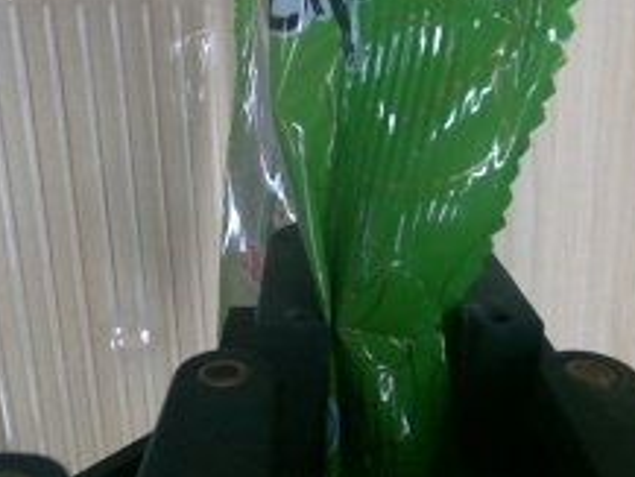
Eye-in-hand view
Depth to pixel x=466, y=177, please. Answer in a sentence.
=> Along the camera's viewing axis, pixel x=466, y=177 is 75 mm out.
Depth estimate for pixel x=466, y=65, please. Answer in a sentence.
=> Seen from the camera, pixel x=466, y=65 lies at a depth of 72 mm.
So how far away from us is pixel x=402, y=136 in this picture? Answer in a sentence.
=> From where the picture was taken, pixel x=402, y=136 is about 74 mm away.
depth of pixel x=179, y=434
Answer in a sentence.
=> The distance from the camera to pixel x=179, y=434 comes out to 61 mm.
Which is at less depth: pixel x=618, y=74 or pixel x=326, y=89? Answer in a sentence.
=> Of pixel x=618, y=74 and pixel x=326, y=89, nearest the camera position is pixel x=326, y=89.
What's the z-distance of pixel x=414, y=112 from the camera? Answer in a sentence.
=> In camera coordinates, pixel x=414, y=112 has a depth of 73 mm.
